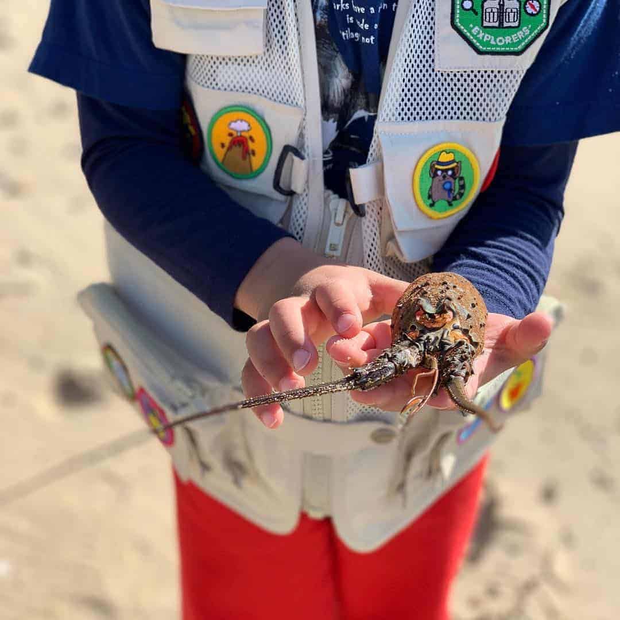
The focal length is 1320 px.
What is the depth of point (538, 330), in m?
0.788
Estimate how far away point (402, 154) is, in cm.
88.7
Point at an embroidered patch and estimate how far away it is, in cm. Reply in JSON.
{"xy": [445, 179], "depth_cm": 90.8}
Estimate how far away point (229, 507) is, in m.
1.033
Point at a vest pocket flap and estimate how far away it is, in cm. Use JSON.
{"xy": [148, 369], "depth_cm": 99.4}
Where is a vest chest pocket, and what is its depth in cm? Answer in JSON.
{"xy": [431, 180], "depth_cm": 90.4}
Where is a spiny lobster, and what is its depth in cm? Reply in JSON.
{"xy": [416, 343], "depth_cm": 80.5}
